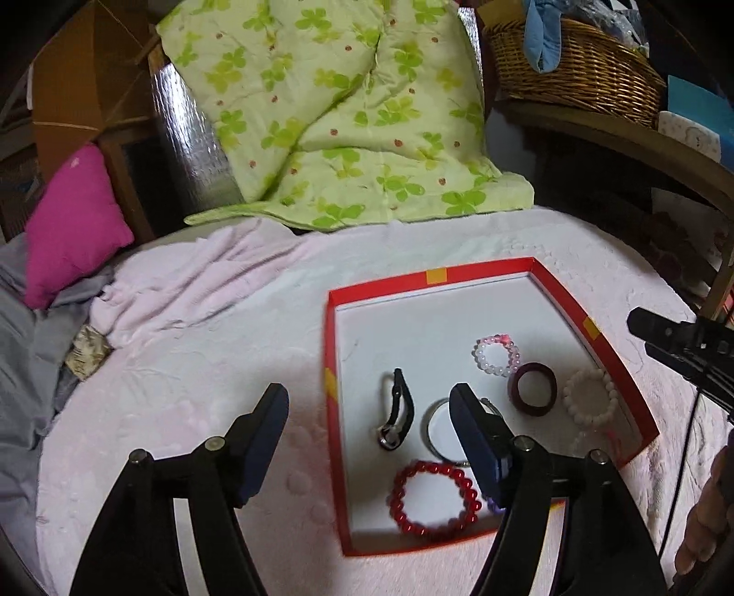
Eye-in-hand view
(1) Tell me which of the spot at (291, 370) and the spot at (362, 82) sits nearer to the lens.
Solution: The spot at (291, 370) is nearer.
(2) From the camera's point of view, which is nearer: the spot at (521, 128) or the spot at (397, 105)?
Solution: The spot at (397, 105), I think.
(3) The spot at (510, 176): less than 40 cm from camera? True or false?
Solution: false
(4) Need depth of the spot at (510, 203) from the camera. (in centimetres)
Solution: Approximately 50.7 cm.
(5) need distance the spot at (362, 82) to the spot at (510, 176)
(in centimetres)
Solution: Somewhere around 46.6 cm.
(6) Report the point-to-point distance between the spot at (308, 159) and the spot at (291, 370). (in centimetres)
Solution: Straight line: 58.0 cm.
